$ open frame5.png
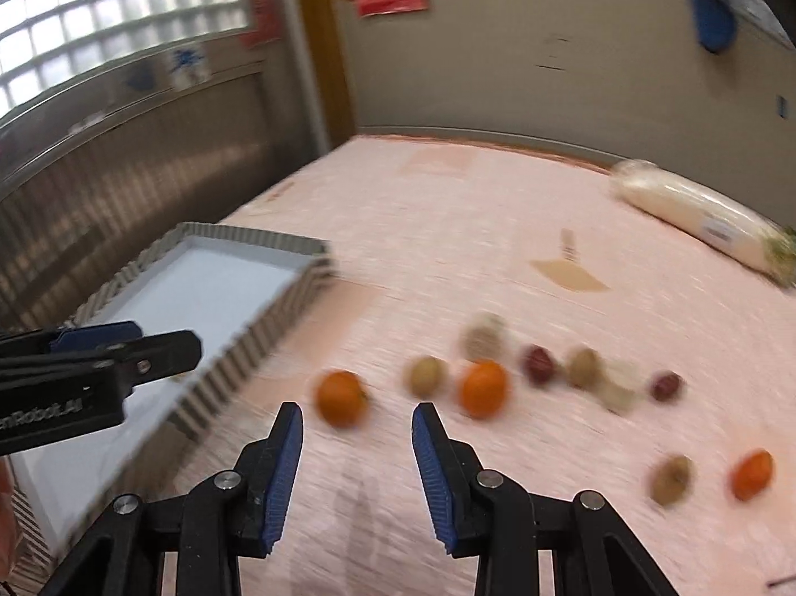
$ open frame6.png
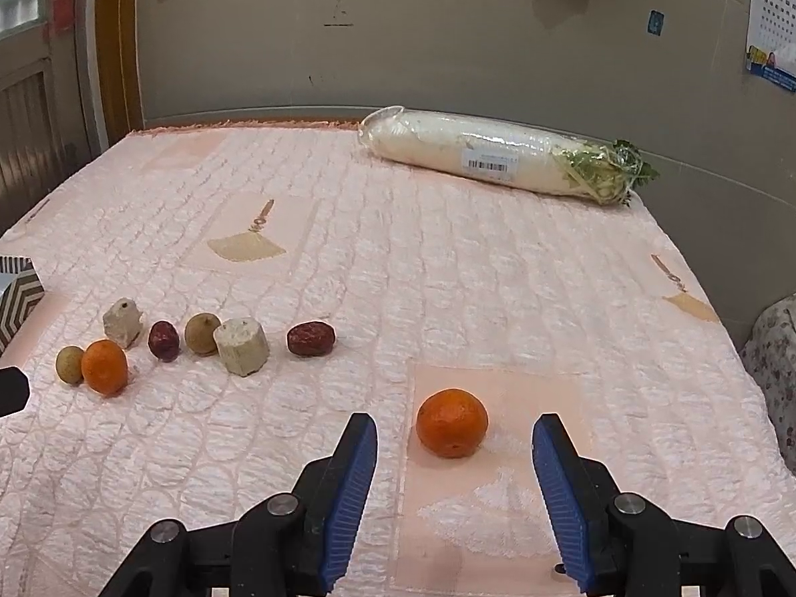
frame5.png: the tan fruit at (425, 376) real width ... 1in
